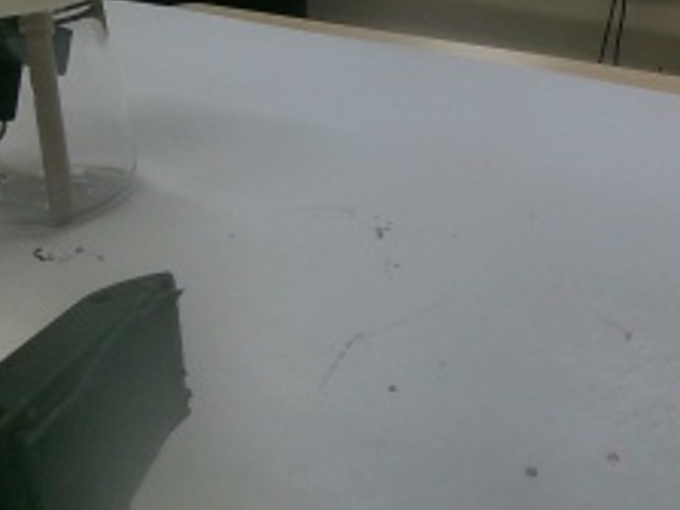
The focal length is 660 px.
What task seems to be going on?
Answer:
Unclear; nothing is being handled.
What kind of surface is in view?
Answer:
It is a flat white tabletop with a light wood-coloured edge.
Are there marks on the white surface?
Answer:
Yes, several small marks.
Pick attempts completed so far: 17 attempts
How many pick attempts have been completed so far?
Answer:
So far, 17 attempts have been completed.
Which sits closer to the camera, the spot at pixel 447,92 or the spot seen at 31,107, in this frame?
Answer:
the spot seen at 31,107
